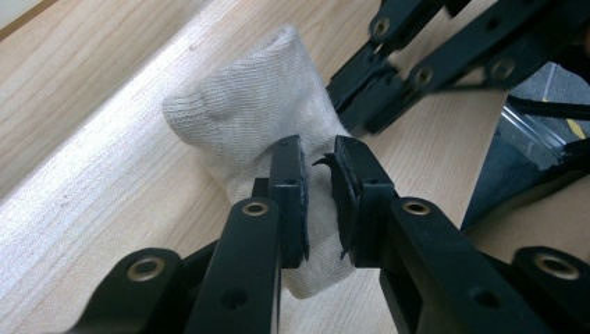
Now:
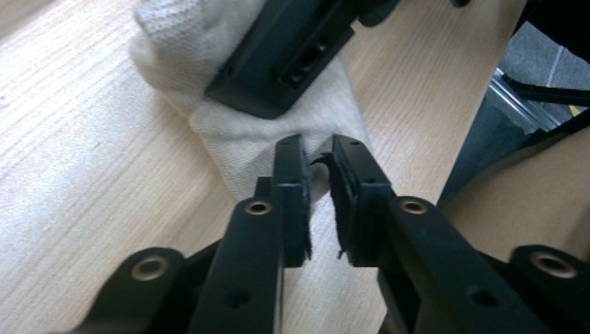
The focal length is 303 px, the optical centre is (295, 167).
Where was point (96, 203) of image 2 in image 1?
hidden
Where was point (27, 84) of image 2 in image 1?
[86, 181]
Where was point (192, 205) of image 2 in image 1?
hidden
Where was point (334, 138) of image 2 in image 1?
on the gripper
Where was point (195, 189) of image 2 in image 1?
hidden
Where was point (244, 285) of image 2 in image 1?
on the gripper
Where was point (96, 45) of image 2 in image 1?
[143, 137]
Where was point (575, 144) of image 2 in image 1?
[585, 185]
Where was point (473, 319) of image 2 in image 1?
on the gripper
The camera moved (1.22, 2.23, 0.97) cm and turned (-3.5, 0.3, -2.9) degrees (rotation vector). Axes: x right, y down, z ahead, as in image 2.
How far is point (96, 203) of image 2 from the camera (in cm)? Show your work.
Same point in image 1: hidden, so can't triangulate
Estimated depth: about 9.9 cm
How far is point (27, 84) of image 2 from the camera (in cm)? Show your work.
Same point in image 1: (86, 181)
Lens distortion: small
Without the rotation = (86, 181) rotated by (3.5, -0.3, 2.9) degrees = (84, 152)
Shift in y = 152 - 84 = 68 px
Pixels from centre = 152 - 167 = -15 px
Depth = (focal length * move down - pixels from centre * move ahead) / shift = (303 * 2.23 - (-15) * 0.97) / 68 = (675.69 - (-14.55)) / 68 = 690.24 / 68 = 10.2 cm
